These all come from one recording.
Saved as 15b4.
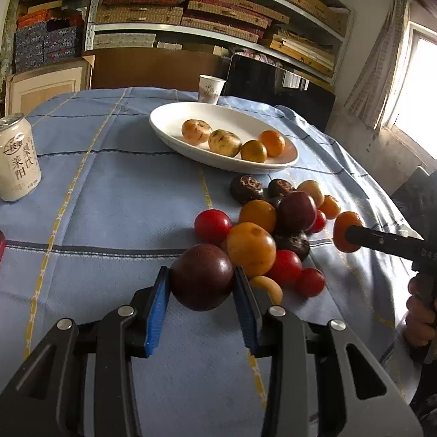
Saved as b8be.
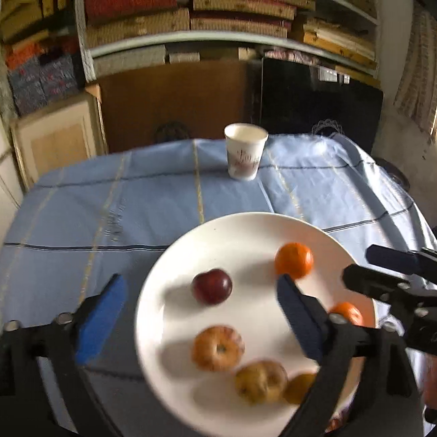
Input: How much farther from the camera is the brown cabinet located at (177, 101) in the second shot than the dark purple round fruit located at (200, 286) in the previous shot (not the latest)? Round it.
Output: 34 inches
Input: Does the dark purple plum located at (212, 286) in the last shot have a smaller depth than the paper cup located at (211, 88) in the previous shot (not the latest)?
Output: yes
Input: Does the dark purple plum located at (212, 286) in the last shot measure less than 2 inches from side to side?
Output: yes
